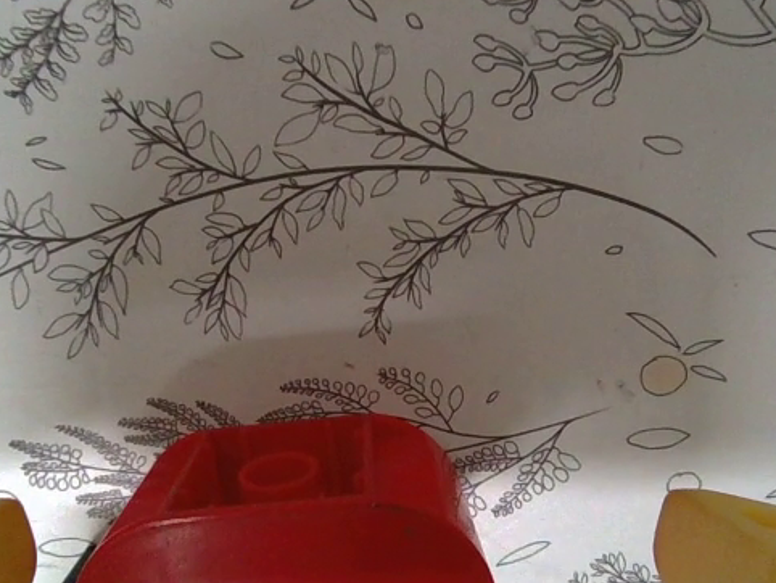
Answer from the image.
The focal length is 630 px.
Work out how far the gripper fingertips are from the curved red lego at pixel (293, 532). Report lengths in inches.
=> Roughly 0.4 in.
